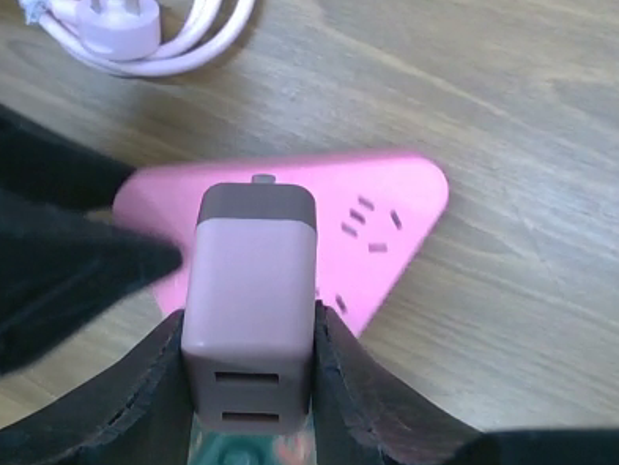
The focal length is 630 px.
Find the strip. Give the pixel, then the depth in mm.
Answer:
[391, 213], 259 mm

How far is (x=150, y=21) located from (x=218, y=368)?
19.9cm

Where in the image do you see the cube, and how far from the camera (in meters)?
[252, 292], 0.122 meters

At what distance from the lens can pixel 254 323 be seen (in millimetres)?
118

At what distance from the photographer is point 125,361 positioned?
0.10 m

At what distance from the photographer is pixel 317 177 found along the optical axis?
0.852 feet

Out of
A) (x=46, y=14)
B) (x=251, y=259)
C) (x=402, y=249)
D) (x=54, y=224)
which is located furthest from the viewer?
(x=46, y=14)

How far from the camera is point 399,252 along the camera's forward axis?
0.26 metres

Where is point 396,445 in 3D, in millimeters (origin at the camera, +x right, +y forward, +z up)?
(10, 71, -24)

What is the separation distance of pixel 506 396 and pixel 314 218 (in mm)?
193

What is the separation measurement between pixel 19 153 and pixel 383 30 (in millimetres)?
162

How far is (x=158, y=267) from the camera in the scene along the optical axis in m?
0.24

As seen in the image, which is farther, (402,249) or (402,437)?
(402,249)

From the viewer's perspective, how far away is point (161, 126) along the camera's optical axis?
0.30 metres

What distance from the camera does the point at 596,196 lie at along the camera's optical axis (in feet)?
0.90

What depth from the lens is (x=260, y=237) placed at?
0.13 metres

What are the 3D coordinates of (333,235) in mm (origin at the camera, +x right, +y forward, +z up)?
(10, 262, -1)

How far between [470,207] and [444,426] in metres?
0.21

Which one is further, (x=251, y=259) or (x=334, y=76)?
(x=334, y=76)
